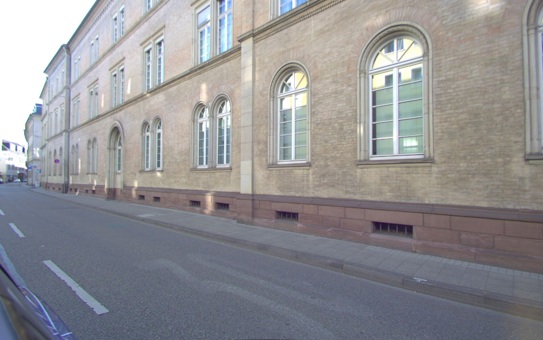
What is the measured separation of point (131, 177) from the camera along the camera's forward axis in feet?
54.2

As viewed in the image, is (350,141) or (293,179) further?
(293,179)

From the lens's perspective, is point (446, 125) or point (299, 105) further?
point (299, 105)

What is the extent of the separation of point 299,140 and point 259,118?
140 centimetres

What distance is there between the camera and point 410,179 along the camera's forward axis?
18.7ft

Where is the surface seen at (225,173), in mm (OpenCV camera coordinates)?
(-1524, 145, 10356)

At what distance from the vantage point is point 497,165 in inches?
186

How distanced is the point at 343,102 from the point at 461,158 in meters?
2.74

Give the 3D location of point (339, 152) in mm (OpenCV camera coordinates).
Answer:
(1738, -394, 6772)

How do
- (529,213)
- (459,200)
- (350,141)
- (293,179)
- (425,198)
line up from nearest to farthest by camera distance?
(529,213) < (459,200) < (425,198) < (350,141) < (293,179)

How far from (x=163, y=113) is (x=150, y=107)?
1606 mm

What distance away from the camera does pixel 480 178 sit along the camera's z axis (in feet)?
16.1

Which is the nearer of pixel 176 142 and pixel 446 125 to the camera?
pixel 446 125

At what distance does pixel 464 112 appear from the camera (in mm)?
5080

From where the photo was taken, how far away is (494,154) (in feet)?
15.7

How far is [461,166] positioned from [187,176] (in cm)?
997

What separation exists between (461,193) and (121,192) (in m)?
17.6

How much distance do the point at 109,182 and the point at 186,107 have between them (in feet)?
35.2

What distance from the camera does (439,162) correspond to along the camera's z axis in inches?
210

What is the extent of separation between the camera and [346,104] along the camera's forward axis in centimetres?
673

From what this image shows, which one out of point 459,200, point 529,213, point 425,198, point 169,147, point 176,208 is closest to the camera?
point 529,213

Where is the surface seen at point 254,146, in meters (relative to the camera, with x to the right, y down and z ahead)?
(-0.39, -0.67, 8.87)

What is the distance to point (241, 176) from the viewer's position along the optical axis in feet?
31.9
